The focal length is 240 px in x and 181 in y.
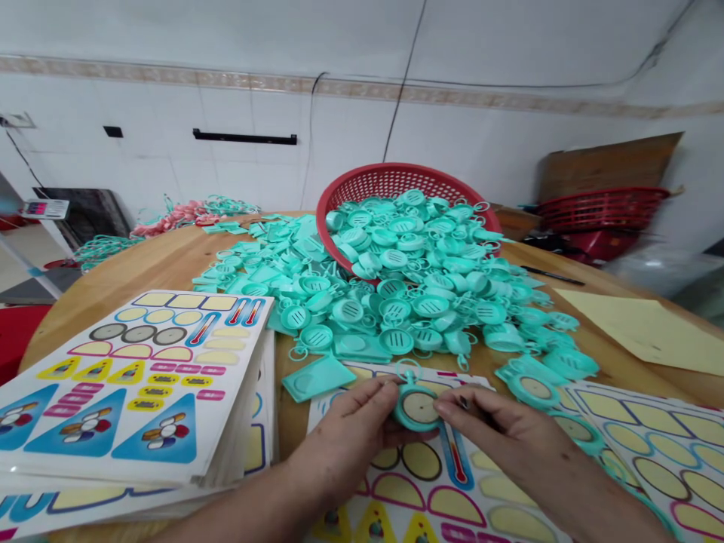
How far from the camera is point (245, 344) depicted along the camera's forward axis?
0.862 feet

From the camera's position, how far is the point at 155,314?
28.0 cm

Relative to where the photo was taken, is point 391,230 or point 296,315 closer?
point 296,315

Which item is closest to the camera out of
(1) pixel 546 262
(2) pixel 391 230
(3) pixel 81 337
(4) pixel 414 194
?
(3) pixel 81 337

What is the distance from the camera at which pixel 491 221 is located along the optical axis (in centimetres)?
57.1

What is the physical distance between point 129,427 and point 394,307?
0.357 metres

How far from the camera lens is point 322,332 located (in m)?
0.352

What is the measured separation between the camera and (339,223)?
0.486m

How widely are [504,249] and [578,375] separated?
589 mm

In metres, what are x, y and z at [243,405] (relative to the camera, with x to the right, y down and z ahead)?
(-0.119, 0.180, 0.214)

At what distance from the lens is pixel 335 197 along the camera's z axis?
1.701 feet

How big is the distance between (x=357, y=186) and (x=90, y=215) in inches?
70.90

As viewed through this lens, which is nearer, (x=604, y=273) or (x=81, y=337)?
(x=81, y=337)

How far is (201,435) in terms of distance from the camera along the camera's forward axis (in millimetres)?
167

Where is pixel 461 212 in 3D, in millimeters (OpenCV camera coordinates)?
(209, -170, 576)

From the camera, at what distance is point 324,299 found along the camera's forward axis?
36.2cm

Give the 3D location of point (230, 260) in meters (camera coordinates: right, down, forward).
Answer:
(-0.312, -0.034, 0.515)

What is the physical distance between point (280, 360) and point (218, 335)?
0.098 metres

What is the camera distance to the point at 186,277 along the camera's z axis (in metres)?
0.452

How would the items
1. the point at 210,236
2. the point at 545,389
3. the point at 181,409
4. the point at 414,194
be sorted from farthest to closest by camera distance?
the point at 210,236, the point at 414,194, the point at 545,389, the point at 181,409

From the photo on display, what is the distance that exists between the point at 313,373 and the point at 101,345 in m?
0.258

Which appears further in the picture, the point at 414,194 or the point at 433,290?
the point at 414,194

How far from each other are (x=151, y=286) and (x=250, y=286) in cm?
21.6
